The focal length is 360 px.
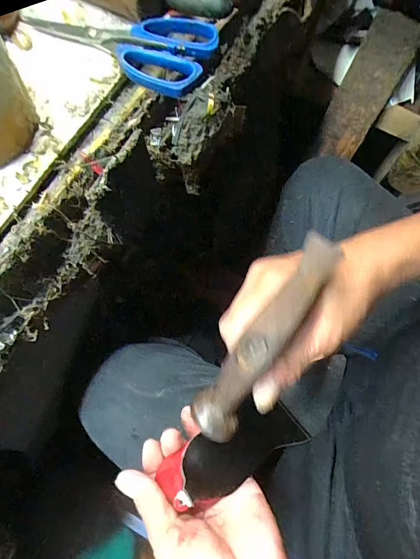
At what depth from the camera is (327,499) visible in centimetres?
33.3

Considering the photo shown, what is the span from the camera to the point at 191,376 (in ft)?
1.292

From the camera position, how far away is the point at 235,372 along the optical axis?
0.228 meters

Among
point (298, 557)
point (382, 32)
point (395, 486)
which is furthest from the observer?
point (382, 32)

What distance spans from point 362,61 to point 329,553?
712 mm

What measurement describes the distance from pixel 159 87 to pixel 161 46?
0.151ft

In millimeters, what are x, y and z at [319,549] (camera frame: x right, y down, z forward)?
(97, 240, 319)

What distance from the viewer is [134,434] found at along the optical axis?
0.348 meters

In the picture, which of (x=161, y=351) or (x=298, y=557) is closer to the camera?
(x=298, y=557)

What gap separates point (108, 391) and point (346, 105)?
639mm

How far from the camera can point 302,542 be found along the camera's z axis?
32.3 cm

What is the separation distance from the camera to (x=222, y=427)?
24.0 centimetres

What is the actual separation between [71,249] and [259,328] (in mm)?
173

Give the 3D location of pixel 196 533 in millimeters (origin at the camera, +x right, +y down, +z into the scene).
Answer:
(-9, 169, 239)

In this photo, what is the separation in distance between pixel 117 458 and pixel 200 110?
349 millimetres

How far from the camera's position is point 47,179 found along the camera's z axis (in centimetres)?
27.4

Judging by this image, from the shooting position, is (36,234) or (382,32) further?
(382,32)

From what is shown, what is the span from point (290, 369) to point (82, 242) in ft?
0.634

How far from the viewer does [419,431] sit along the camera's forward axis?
24.8 cm

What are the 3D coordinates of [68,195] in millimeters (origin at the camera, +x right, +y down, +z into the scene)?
(-111, -66, 282)

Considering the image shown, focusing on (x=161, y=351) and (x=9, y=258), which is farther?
(x=161, y=351)

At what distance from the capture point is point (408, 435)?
0.255m

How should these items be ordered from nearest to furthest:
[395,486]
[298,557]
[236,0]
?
[395,486], [298,557], [236,0]
